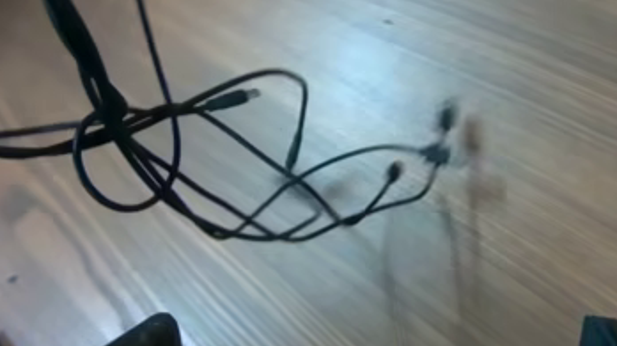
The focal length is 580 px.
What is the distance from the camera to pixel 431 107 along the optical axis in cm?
47.8

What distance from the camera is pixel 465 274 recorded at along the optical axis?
43.0 cm

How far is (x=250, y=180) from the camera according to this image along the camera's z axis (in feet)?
1.790

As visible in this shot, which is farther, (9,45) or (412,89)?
(9,45)

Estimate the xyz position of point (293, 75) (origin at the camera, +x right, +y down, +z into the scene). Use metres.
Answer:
(-0.013, -0.094, 0.554)

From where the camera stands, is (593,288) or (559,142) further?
(559,142)

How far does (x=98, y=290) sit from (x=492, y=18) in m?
0.451

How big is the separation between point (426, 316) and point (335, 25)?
0.282m

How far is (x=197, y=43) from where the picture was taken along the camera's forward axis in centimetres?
62.6

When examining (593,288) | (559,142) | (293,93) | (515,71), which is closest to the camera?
(593,288)

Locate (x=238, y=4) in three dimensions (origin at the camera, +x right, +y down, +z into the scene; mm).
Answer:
(-72, -179, 614)

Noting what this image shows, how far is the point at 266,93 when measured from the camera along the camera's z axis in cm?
56.4

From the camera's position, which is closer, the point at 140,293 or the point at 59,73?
the point at 140,293

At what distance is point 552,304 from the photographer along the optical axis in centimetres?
39.5

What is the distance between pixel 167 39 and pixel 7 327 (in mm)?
336

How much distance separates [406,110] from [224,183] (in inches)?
7.39

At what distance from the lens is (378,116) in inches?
19.69

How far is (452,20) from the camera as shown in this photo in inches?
19.28

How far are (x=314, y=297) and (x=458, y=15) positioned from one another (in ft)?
0.891

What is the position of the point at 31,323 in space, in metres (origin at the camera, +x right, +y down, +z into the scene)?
(-0.272, 0.149, 0.625)

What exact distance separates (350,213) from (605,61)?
0.789 ft

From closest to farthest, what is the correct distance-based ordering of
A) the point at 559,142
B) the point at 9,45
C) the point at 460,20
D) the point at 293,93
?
the point at 559,142 < the point at 460,20 < the point at 293,93 < the point at 9,45

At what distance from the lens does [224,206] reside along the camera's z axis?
55.1cm
